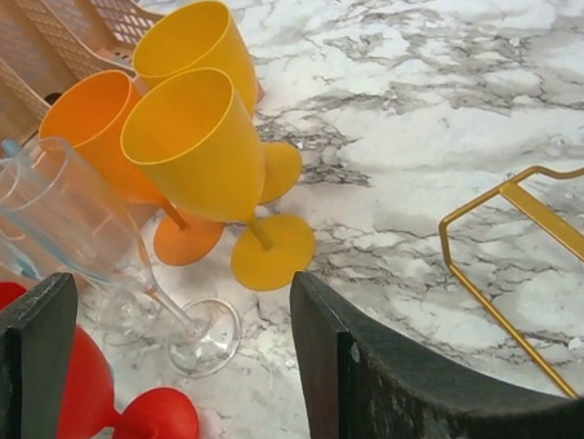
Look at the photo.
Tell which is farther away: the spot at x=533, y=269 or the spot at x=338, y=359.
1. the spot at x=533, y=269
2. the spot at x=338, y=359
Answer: 1. the spot at x=533, y=269
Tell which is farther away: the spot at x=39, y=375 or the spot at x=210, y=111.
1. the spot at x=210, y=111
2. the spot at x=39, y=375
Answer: 1. the spot at x=210, y=111
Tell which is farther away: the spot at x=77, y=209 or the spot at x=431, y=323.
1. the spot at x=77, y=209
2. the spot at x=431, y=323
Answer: 2. the spot at x=431, y=323
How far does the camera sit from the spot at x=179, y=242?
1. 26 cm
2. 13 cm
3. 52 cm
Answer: 3. 52 cm
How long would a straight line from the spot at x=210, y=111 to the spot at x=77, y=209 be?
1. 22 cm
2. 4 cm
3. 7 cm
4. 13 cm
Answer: 4. 13 cm
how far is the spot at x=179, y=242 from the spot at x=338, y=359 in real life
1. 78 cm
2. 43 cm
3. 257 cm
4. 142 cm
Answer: 2. 43 cm
